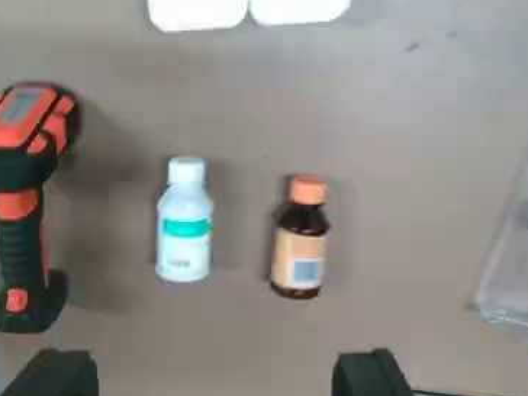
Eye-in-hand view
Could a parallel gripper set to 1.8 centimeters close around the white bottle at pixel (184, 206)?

No

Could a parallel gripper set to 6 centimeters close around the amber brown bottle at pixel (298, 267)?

Yes

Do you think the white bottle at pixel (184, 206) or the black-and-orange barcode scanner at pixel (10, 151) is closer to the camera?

The black-and-orange barcode scanner

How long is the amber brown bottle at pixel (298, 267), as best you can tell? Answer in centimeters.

10.3 centimeters

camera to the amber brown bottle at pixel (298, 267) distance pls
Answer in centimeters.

45.9 centimeters

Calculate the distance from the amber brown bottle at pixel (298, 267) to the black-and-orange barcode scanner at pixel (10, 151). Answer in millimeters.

234 millimeters

